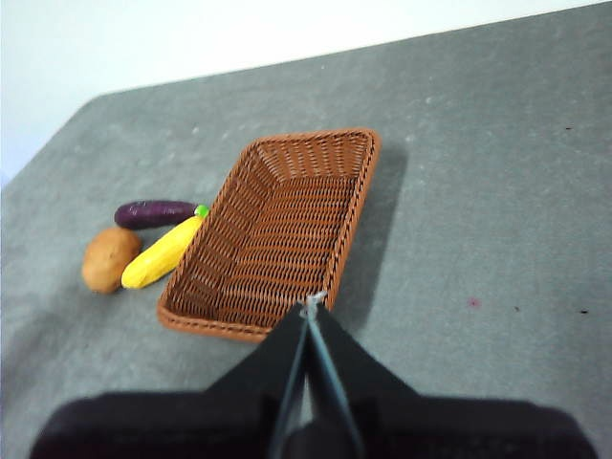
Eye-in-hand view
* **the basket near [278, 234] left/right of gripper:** left
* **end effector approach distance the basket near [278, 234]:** 379 mm
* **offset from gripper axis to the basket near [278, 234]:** 42 mm left, 128 mm down
